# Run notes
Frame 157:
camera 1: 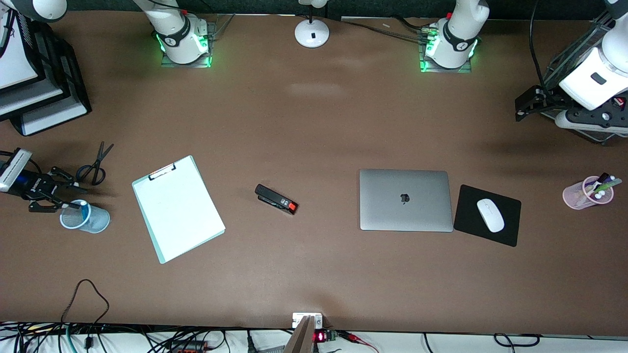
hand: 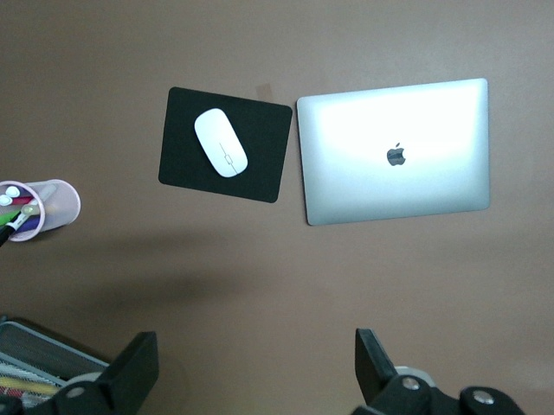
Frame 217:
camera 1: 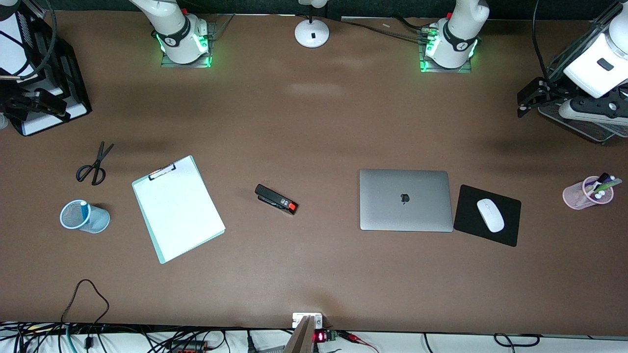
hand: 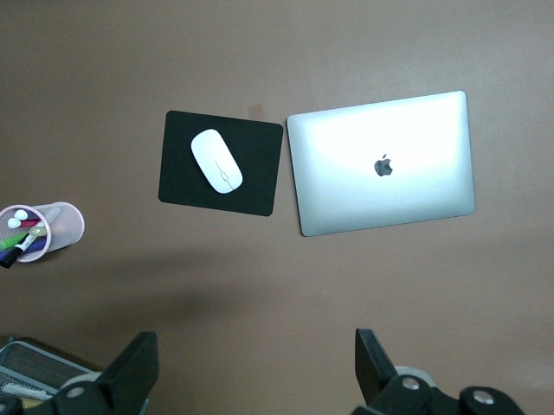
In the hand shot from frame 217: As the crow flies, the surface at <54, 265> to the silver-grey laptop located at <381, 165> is 61.8 centimetres.
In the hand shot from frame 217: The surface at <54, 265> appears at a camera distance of 61.5 centimetres.
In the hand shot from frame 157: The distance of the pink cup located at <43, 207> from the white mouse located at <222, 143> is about 28.2 centimetres.
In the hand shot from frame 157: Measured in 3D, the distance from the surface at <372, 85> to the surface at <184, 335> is 54.1 centimetres.
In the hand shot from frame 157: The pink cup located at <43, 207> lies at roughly 49.6 centimetres from the camera.
